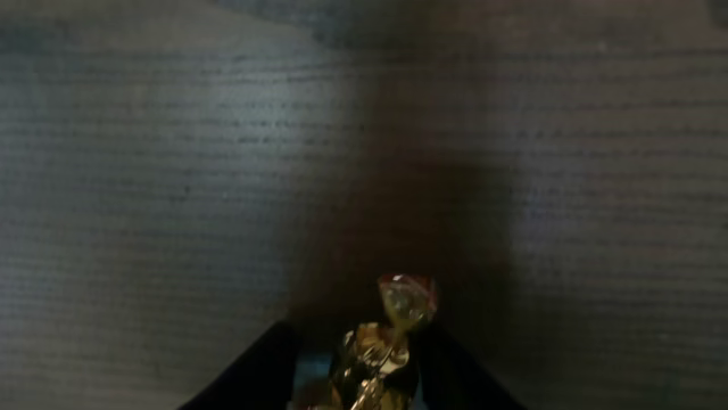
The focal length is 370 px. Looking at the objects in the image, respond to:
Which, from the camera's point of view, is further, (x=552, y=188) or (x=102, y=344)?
(x=102, y=344)

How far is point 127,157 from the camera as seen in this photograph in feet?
0.307

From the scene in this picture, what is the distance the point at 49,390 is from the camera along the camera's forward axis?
11.2cm

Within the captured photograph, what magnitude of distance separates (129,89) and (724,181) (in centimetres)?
14.1

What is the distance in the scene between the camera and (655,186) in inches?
3.37

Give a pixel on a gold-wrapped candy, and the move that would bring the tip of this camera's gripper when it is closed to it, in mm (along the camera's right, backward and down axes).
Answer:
(386, 335), offset (5, 16, -2)

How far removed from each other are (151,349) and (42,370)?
0.036 m

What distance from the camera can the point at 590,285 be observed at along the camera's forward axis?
0.092 metres

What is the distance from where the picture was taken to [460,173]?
88mm

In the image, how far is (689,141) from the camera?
8.3 cm

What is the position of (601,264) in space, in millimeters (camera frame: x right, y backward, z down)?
(59, -91, 14)

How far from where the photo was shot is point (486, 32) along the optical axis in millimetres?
80

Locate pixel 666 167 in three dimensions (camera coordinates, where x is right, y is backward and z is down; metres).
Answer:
(0.069, -0.084, -0.009)

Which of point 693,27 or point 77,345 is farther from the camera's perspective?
point 77,345

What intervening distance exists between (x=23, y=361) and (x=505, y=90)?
0.154 m

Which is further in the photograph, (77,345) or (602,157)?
(77,345)

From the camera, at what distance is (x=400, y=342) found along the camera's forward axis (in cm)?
8.1

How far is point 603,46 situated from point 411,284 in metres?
0.067
